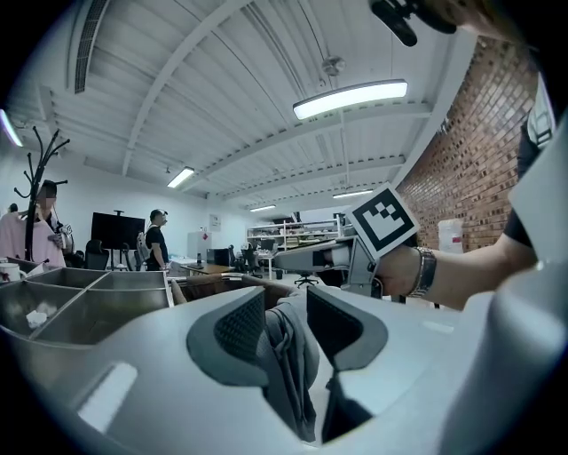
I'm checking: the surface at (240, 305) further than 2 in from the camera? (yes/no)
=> Yes.
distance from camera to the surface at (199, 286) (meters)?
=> ~0.479 m.
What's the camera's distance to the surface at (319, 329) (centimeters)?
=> ~7.9 cm.
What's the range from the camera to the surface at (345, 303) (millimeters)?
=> ~63 mm.
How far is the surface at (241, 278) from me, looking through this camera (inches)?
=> ~22.0 in.
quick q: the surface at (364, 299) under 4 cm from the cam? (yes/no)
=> No.
